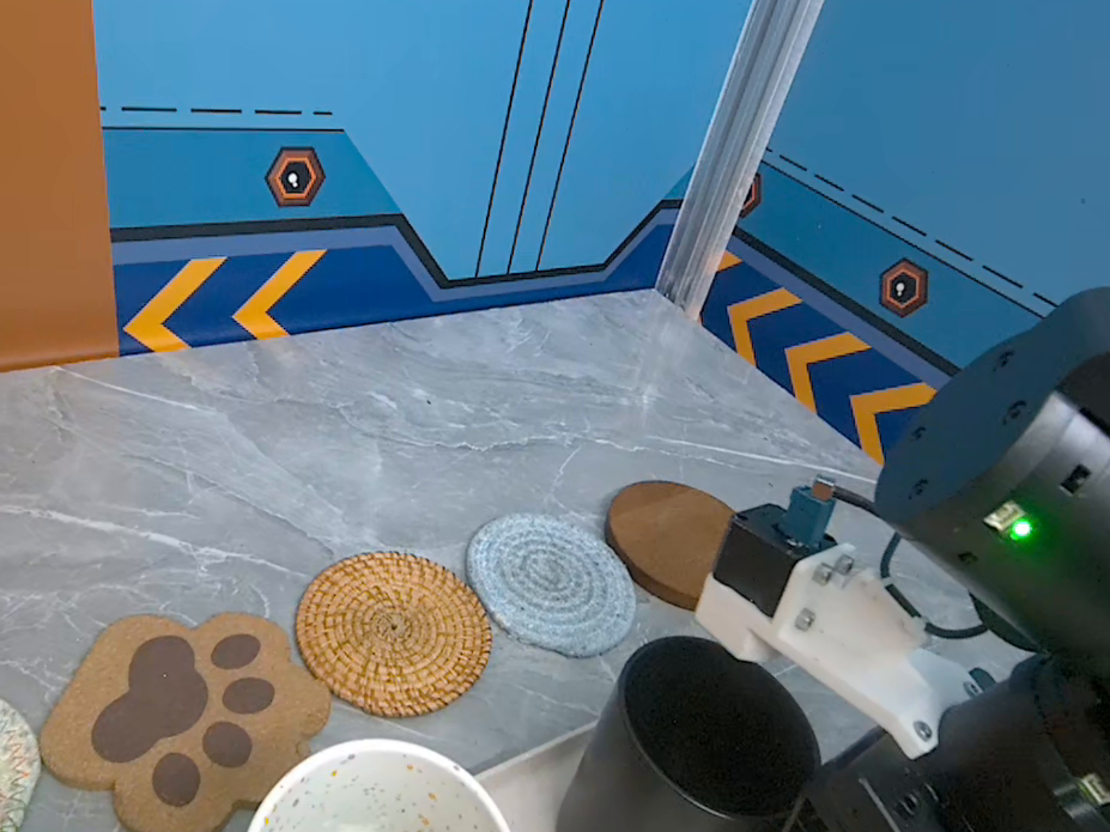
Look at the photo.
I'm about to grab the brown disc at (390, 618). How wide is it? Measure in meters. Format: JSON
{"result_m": 0.106}
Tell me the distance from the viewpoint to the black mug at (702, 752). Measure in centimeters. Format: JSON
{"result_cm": 36.7}
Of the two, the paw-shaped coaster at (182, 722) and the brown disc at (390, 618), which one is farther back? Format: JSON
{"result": "brown disc"}
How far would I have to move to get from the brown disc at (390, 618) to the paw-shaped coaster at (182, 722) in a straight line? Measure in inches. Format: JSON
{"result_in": 4.8}
